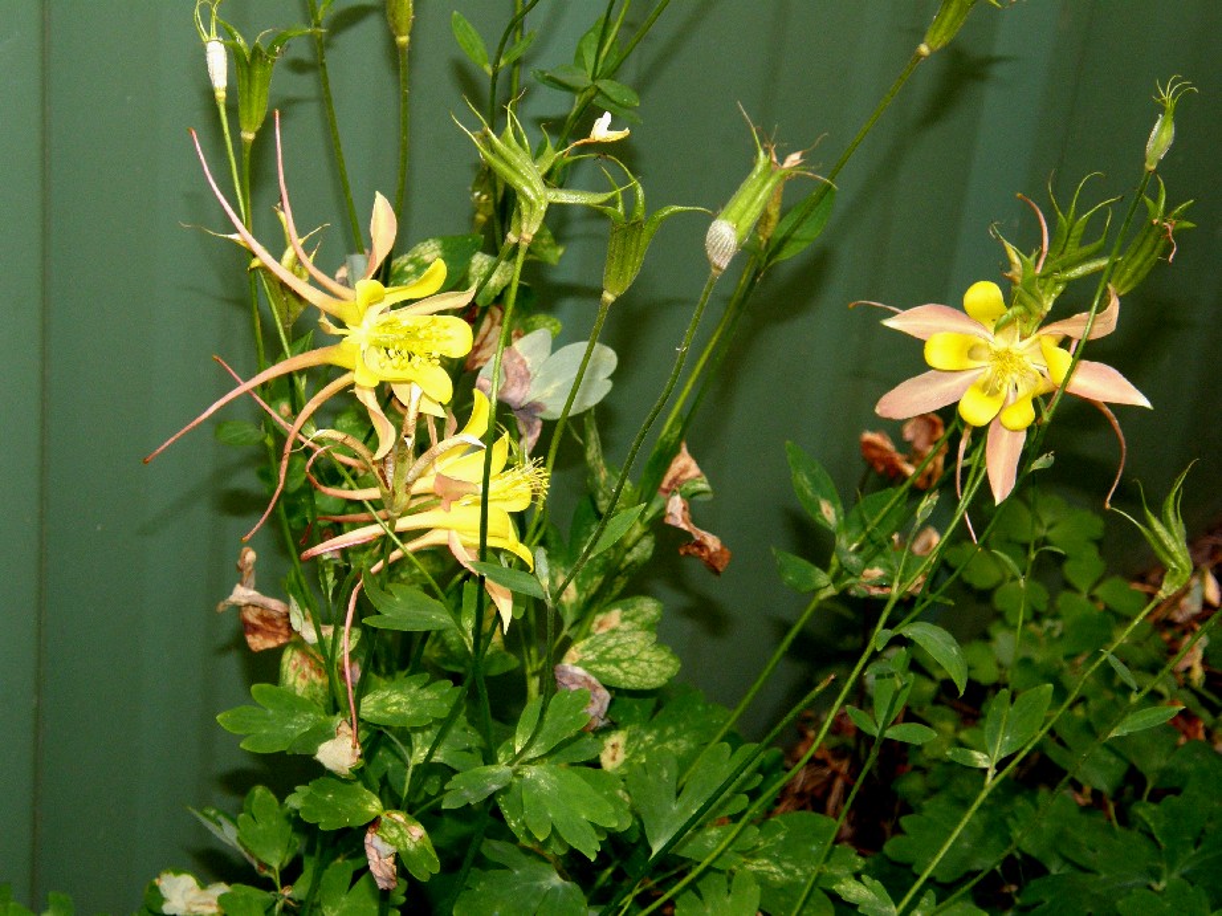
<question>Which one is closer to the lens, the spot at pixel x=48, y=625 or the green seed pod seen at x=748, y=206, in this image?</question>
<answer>Between the spot at pixel x=48, y=625 and the green seed pod seen at x=748, y=206, the one that comes first in depth is the green seed pod seen at x=748, y=206.</answer>
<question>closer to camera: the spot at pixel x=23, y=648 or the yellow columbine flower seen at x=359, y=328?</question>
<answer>Measured from the camera, the closer of the spot at pixel x=23, y=648 and the yellow columbine flower seen at x=359, y=328 is the yellow columbine flower seen at x=359, y=328.</answer>
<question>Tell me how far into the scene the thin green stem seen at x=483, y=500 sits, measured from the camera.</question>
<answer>The distance between the lens and the thin green stem seen at x=483, y=500 is 14.0 inches.</answer>
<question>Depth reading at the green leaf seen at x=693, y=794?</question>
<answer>Relative to the camera, the green leaf seen at x=693, y=794 sits at a depth of 17.2 inches.</answer>
